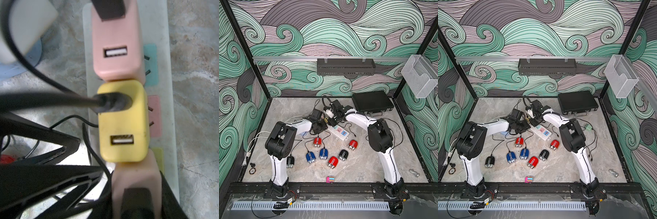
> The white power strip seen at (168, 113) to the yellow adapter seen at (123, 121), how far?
6.1 cm
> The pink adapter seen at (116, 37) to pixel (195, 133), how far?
12.3 cm
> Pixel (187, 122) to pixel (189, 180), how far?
6.0 cm
